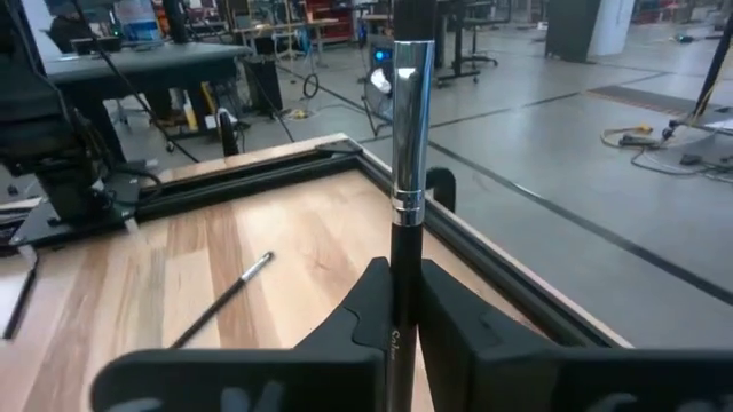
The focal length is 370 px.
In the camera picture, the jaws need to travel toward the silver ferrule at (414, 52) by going up.
